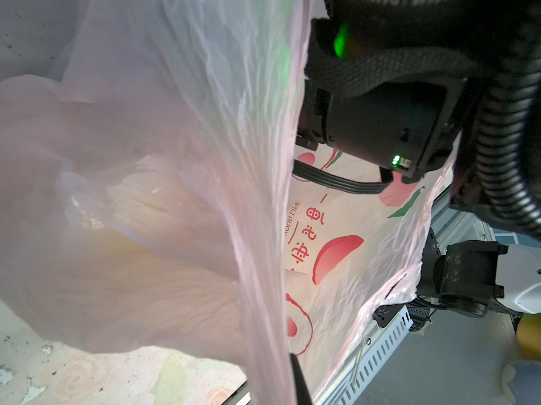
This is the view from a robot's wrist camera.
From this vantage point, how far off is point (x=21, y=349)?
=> around 8.0 in
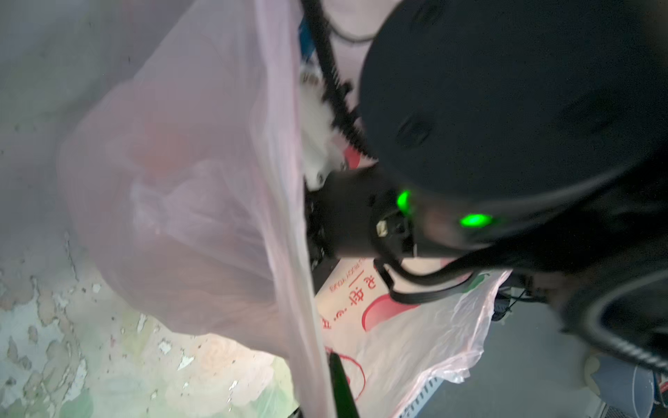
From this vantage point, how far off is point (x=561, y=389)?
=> around 20.0 in
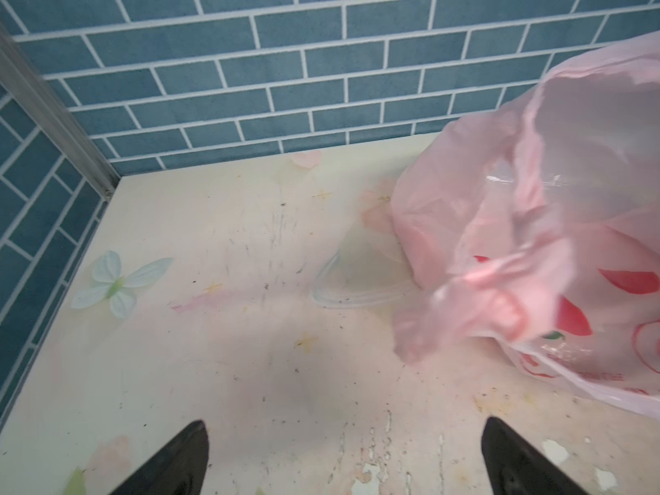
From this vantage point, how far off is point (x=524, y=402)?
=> around 9.0 in
